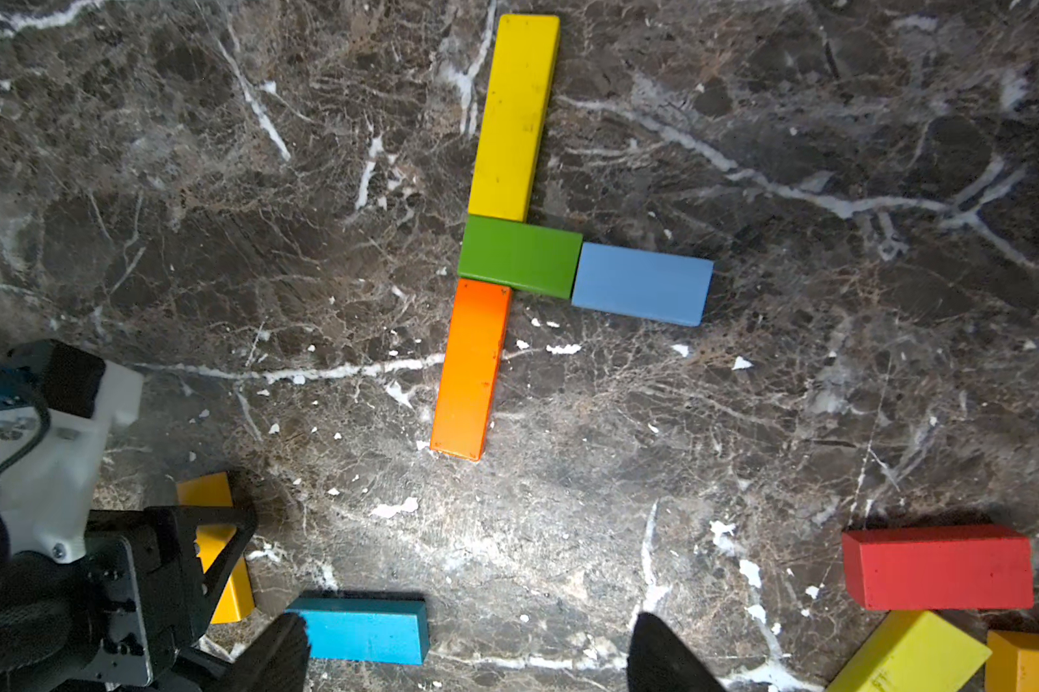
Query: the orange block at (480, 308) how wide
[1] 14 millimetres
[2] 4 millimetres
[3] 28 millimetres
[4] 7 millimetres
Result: 3
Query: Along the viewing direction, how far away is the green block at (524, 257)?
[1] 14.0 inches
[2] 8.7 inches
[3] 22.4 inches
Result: 2
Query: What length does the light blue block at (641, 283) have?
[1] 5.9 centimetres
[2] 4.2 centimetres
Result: 1
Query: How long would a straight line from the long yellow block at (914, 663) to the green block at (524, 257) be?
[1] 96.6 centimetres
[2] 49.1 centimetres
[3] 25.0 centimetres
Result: 3
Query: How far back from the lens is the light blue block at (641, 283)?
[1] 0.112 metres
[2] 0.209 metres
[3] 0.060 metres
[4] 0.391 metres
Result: 2
